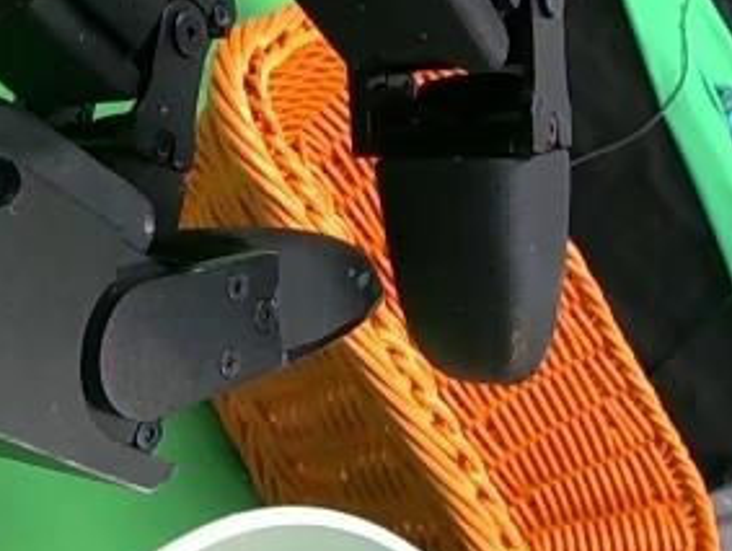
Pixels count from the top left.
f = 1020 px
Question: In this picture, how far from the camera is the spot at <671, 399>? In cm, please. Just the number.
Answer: 104.0

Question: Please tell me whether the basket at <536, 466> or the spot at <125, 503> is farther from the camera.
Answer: basket at <536, 466>

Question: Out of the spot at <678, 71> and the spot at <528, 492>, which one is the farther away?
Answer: spot at <678, 71>

